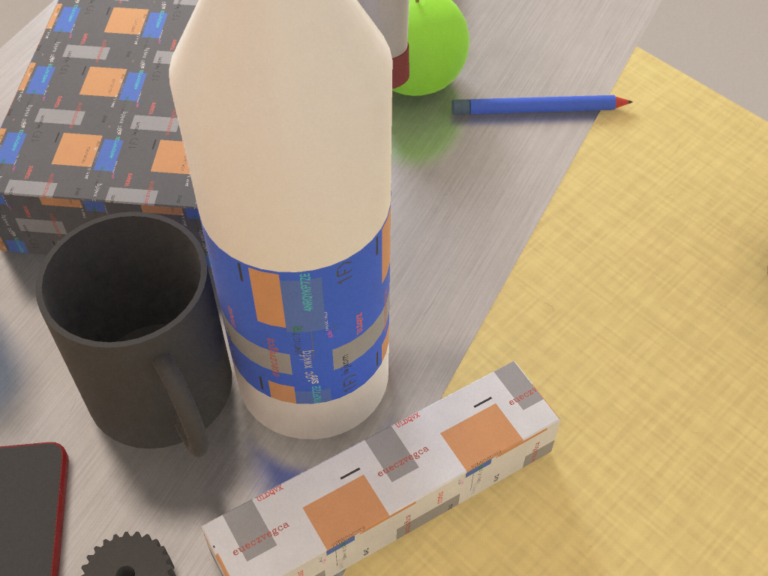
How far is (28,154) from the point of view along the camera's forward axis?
60.2 cm

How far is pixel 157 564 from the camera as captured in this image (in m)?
0.495

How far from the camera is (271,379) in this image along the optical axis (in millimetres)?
507

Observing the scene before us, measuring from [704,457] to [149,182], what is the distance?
355 mm

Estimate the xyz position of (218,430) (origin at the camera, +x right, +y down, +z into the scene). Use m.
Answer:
(-0.093, 0.080, 0.556)

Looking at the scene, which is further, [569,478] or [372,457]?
[569,478]

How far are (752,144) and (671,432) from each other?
9.58 inches

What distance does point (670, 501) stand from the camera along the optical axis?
0.532m

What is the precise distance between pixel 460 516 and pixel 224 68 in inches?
11.04

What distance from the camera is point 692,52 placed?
2.155 metres

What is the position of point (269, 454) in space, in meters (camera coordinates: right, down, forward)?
(-0.063, 0.092, 0.548)

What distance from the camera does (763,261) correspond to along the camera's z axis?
629 mm

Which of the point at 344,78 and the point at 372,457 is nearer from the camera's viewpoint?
the point at 344,78

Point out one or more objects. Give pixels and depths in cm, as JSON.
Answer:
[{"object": "mug", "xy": [131, 300], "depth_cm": 56.9}]

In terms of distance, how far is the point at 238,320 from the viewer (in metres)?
0.478

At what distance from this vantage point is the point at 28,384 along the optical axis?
1.882ft

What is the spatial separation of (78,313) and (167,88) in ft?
0.568

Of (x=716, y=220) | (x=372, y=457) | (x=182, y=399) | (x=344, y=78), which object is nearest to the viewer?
(x=344, y=78)
